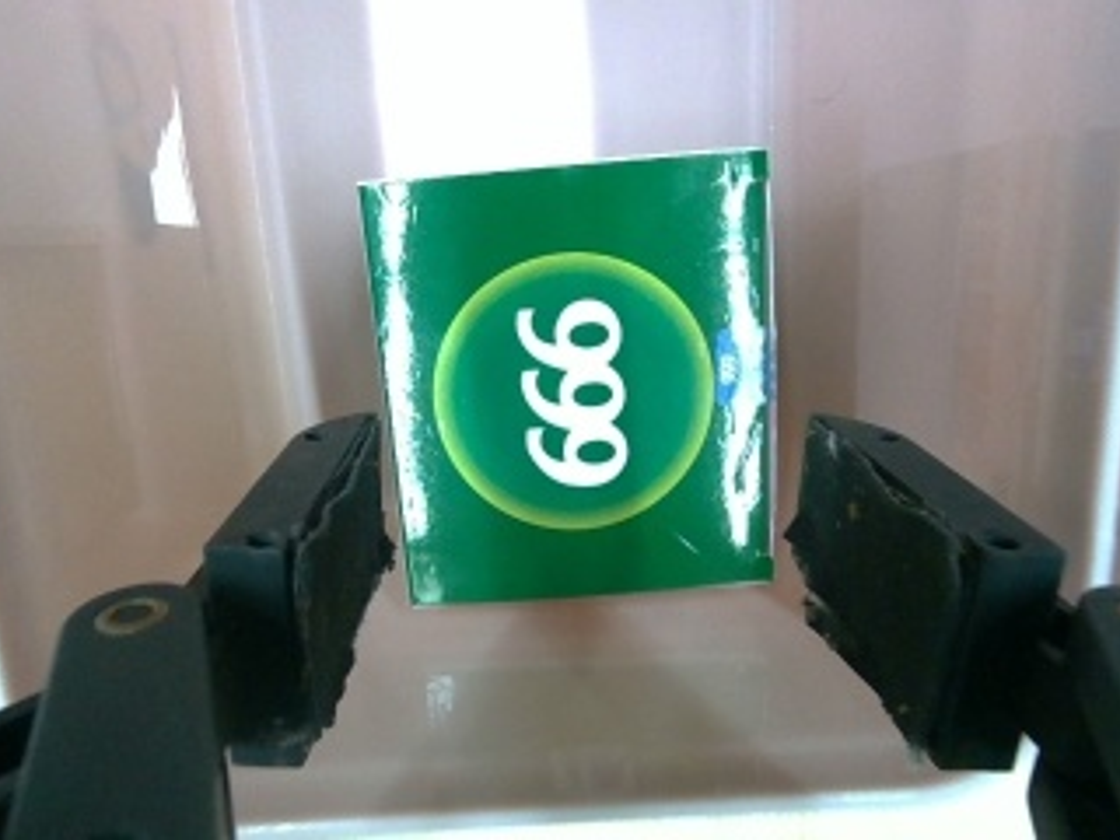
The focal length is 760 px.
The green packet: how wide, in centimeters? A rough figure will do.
roughly 7 centimetres
